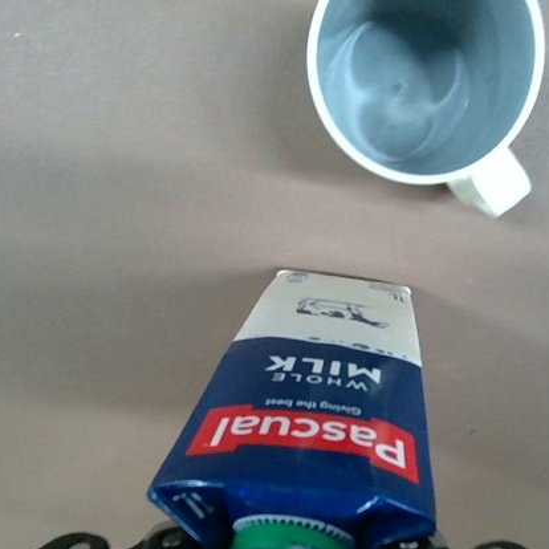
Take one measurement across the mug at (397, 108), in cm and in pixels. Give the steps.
Actual size ≈ 7.7 cm
Edge pixels: (316, 108), (532, 108)
Size in the image = 532 − 316 = 216 px
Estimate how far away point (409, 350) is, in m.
0.169
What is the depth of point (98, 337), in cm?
31.4
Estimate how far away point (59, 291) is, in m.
0.305
